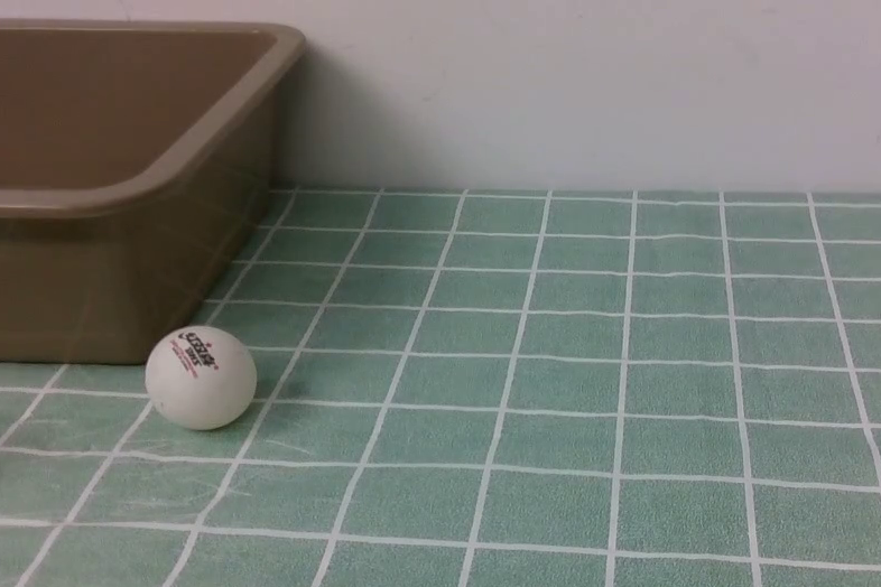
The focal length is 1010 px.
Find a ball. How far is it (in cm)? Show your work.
Position in the image: (200, 378)
Opposite edges: (201, 326), (201, 430)
Apparent size = 430 - 326 = 104 px
True size ~ 3.9 cm
Distance = focal length * true size / apparent size = 1010 * 3.9 / 104 = 37.9 cm
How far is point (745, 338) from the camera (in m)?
0.450
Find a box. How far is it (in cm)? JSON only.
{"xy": [35, 203], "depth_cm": 36.1}
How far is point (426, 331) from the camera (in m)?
0.460
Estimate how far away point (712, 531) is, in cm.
35.1
